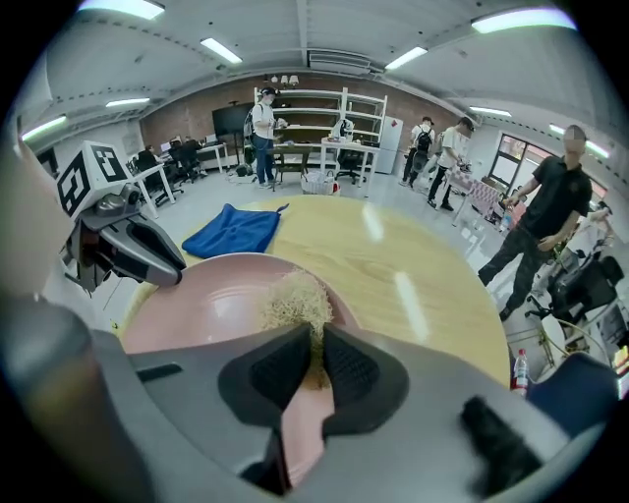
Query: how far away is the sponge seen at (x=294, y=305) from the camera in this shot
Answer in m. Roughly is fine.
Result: 0.1 m.
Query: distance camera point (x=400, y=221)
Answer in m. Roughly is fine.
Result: 0.3 m.
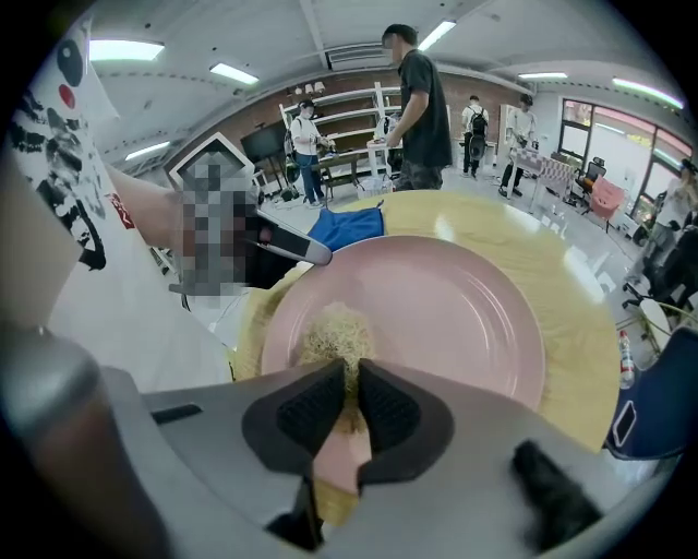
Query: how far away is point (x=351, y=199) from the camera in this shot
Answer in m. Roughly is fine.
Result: 2.6 m.
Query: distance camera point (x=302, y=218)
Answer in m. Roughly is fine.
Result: 2.4 m.
